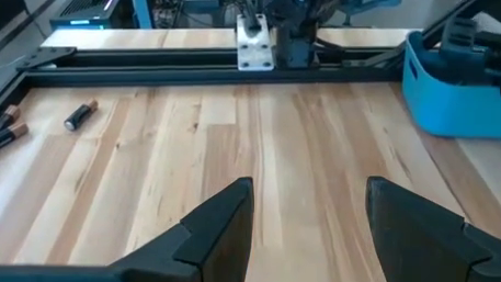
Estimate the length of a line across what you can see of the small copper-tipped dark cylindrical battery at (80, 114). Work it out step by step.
Actual size ≈ 4.9 cm
Opposite edges: (67, 129), (94, 100)
Size in pixels = √((94 − 67)² + (129 − 100)²) = 40 px
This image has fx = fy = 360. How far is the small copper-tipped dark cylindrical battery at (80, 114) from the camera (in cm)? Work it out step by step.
Depth = focal length × actual size ÷ size in pixels = 360 × 4.9 ÷ 40 = 44.1 cm
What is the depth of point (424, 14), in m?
2.870
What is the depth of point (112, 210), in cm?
32.9
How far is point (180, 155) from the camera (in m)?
0.389
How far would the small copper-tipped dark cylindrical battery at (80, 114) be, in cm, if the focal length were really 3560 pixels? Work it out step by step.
Depth = focal length × actual size ÷ size in pixels = 3560 × 4.9 ÷ 40 = 436.1 cm
